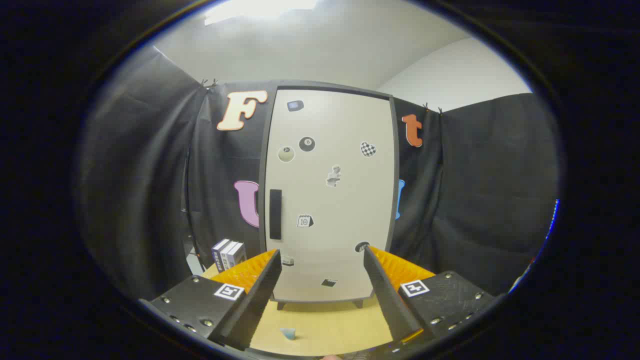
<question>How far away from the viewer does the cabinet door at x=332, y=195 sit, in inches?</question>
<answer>15.8</answer>
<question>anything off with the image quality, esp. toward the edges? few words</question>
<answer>Fisheye distortion, black vignette around the edges</answer>
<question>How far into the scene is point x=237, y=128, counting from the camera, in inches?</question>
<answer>31.7</answer>
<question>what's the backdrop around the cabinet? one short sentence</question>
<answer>Black curtains hang on both sides of the cabinet.</answer>
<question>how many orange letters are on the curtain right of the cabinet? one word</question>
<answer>One</answer>
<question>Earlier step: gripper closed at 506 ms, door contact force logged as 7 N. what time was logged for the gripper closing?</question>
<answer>506 ms</answer>
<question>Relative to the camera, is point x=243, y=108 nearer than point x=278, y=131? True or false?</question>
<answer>False.</answer>
